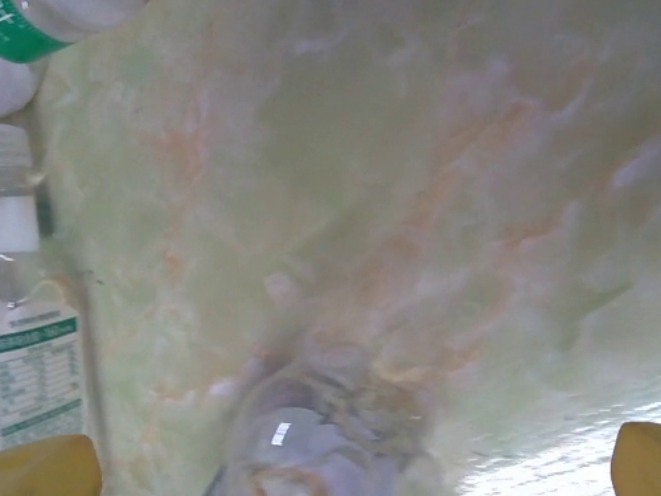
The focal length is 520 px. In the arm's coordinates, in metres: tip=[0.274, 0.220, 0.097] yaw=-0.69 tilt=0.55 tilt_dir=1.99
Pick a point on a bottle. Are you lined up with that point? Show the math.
Bottle: pixel (4, 3)
Where the gripper would land: (478, 319)
Error right in the picture ~ -0.156 m
Error up in the picture ~ 0.109 m
Picture right, in the arm's axes = (cos(yaw), sin(yaw)) = (cos(-0.69), sin(-0.69)) = (0.771, -0.637)
Picture up, in the arm's axes = (-sin(yaw), cos(yaw)) = (0.637, 0.771)
Move = error right * picture right + error up * picture up = -0.156 * (0.771, -0.637) + 0.109 * (0.637, 0.771) = (-0.051, 0.183) m
New position = tip + move = (0.274, 0.220) + (-0.051, 0.183) = (0.223, 0.403) m
Length of the move = sqrt((-0.051)**2 + 0.183**2) = 0.190 m
Lined up (within 0.02 m)? 0.190 >= 0.02, so no
